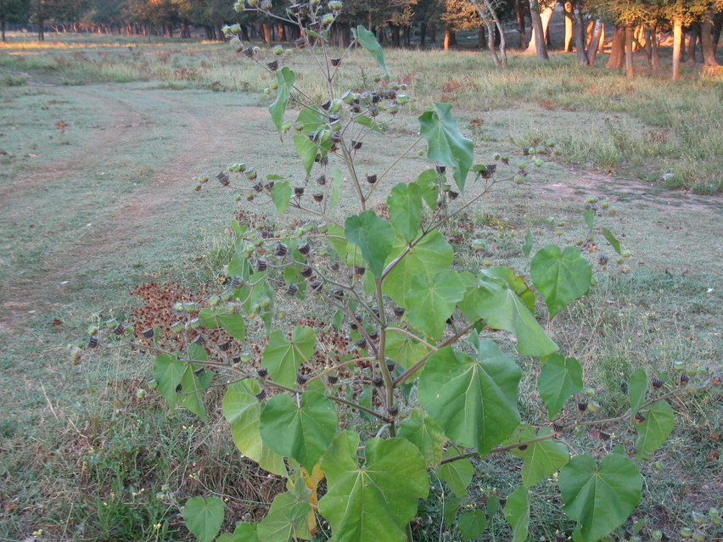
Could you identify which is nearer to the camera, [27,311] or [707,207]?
[27,311]

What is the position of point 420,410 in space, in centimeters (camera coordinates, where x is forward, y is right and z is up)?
(147, 14, -33)

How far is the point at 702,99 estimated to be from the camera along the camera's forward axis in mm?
13390

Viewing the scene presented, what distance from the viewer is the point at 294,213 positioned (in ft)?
22.8

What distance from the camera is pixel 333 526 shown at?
126 cm

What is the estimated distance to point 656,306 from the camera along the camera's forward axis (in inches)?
173

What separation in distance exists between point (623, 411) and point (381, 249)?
2237mm

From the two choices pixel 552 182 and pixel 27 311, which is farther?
pixel 552 182

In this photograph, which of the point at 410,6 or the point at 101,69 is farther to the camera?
the point at 410,6

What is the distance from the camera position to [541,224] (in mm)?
6260

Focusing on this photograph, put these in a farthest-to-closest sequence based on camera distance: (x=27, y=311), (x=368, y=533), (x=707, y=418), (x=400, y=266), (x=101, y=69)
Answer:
(x=101, y=69), (x=27, y=311), (x=707, y=418), (x=400, y=266), (x=368, y=533)

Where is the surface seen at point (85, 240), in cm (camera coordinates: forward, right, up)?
(598, -262, 29)

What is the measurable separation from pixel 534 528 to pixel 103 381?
2295mm

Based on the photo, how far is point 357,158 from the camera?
32.0 feet

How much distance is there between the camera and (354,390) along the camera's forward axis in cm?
284

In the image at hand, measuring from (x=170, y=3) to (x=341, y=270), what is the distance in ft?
194

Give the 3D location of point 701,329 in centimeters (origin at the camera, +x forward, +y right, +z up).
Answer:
(400, 224, -39)

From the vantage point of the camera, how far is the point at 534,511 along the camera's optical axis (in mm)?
2465

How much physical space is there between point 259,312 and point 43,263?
440 centimetres

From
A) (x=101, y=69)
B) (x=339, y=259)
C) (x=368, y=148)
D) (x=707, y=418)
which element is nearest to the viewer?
(x=339, y=259)

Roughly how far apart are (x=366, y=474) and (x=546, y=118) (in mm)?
12589

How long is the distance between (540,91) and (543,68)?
7326 mm

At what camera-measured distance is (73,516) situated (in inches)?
96.6
